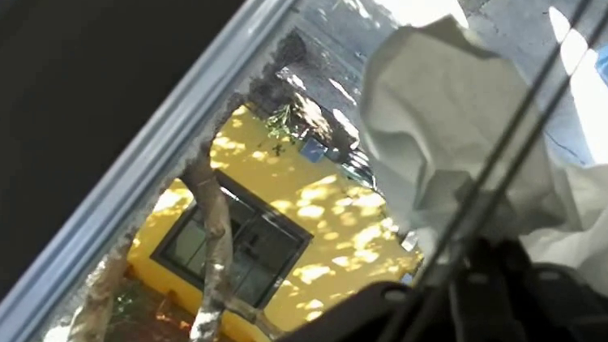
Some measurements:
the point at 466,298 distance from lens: 0.115 meters
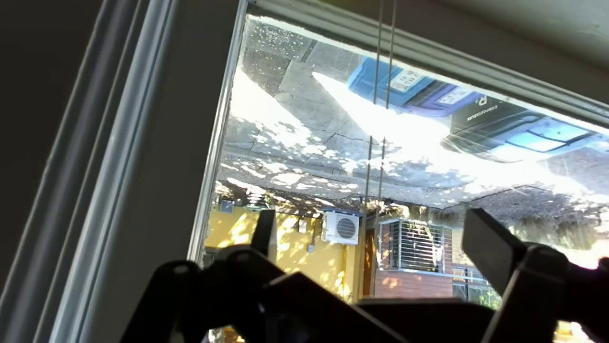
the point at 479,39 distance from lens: 0.328 meters
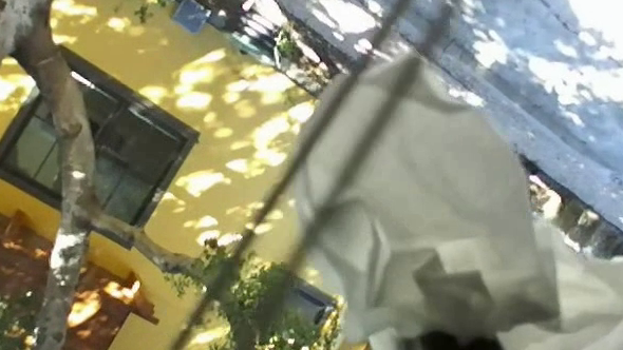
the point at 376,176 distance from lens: 0.149 meters
